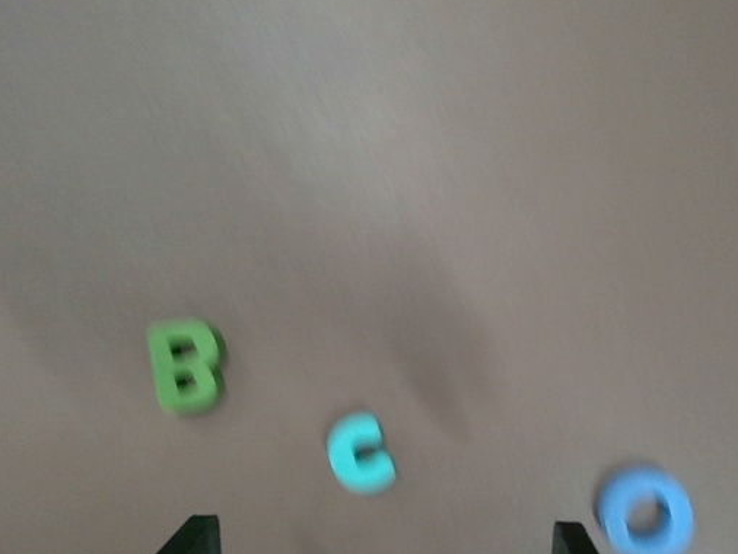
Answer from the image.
With the camera held level facing north, which way from centre lies the small green letter at pixel 187,349, east or west?
West.
Reading across the image the way English is read, which one comes earlier, the small green letter at pixel 187,349 or the teal letter at pixel 362,465?
The small green letter.
Rotating the picture 90 degrees counterclockwise, which would sit farther left, the small green letter at pixel 187,349 or the teal letter at pixel 362,465?
The small green letter.
